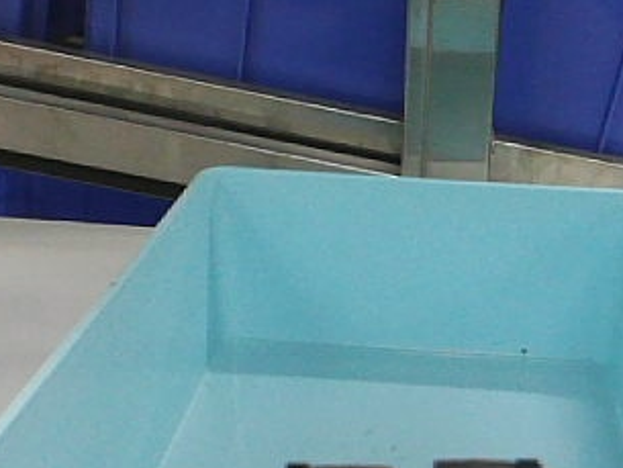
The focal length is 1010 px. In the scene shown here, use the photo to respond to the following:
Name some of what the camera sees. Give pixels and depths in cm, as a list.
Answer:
- blue tub [421,272]: 55.6 cm

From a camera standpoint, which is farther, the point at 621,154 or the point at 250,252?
the point at 621,154

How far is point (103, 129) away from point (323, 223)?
0.935ft

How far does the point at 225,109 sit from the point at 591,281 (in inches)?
13.94

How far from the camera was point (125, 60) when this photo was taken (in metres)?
0.82

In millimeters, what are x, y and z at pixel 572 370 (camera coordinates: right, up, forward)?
(145, -76, 548)

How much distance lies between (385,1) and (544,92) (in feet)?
0.47

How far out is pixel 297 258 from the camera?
562 millimetres

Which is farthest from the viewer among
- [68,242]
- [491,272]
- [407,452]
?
[68,242]

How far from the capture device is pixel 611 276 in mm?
541

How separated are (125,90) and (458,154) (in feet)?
0.86

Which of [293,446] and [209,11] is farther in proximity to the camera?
[209,11]

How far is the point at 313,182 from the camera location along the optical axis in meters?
0.55

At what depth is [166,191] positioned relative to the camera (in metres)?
0.79

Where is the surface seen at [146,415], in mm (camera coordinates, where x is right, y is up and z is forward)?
(-72, -80, 450)

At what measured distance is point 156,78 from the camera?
2.611 feet

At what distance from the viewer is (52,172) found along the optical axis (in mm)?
794

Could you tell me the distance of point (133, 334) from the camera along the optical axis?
0.43 metres
